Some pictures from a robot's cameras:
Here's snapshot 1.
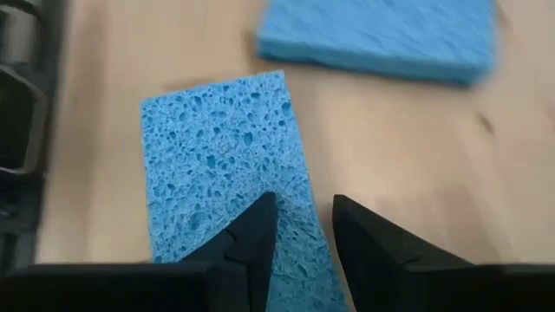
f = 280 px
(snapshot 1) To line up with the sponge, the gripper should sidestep right.
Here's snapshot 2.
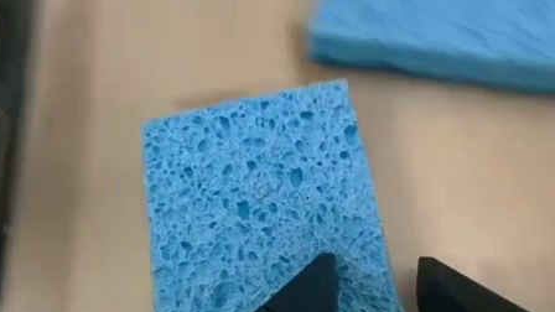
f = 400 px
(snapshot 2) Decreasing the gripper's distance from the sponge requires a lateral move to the right.
